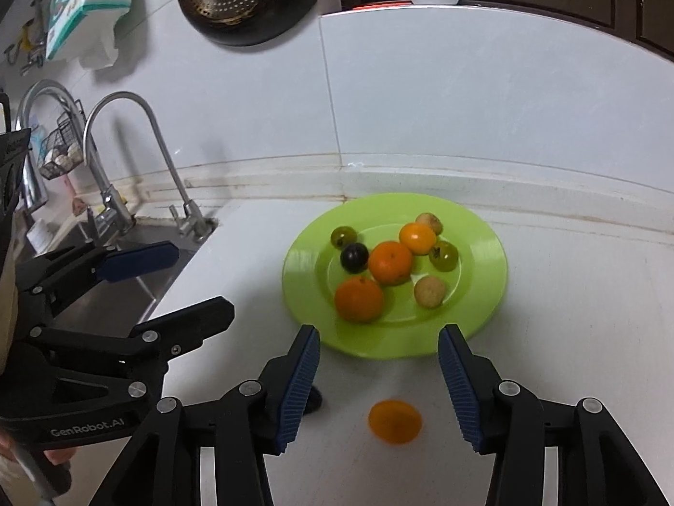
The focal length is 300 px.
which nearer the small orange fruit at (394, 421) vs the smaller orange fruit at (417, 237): The small orange fruit
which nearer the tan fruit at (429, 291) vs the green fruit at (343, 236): The tan fruit
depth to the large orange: 23.5 centimeters
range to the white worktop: 24.0 centimeters
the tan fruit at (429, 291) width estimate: 2.8 centimeters
